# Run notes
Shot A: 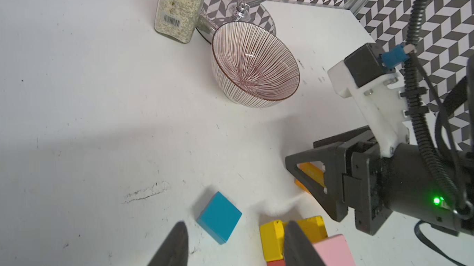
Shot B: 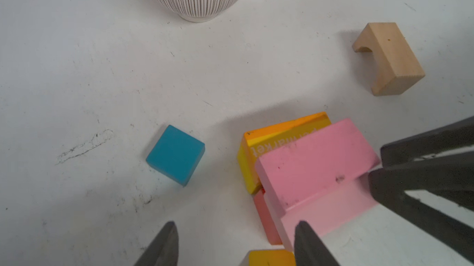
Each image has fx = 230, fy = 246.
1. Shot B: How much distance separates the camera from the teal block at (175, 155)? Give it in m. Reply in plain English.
Somewhere near 0.161 m.
